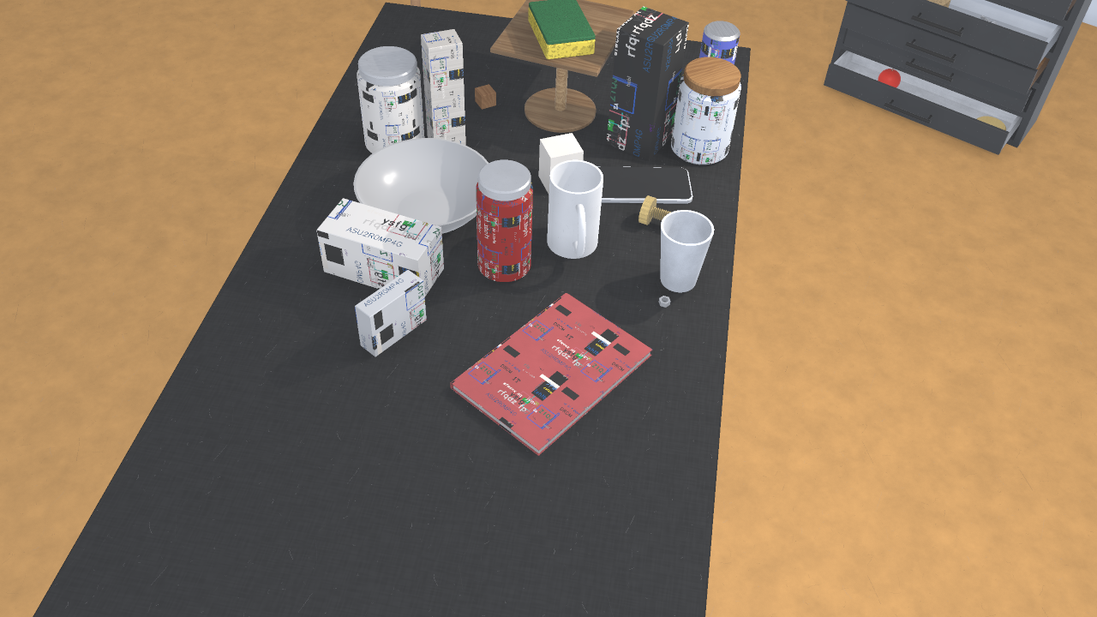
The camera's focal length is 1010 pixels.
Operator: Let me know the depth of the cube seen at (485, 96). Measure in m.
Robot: 1.5 metres
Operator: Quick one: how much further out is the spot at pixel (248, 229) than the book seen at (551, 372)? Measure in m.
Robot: 1.3 metres
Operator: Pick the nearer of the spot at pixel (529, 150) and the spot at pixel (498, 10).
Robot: The spot at pixel (529, 150)
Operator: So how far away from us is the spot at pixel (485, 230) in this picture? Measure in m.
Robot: 1.2 metres
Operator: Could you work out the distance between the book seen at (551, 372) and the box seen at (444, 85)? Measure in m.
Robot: 0.5 metres
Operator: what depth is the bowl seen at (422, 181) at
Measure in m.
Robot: 1.4 metres
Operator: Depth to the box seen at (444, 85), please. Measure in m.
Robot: 1.4 metres
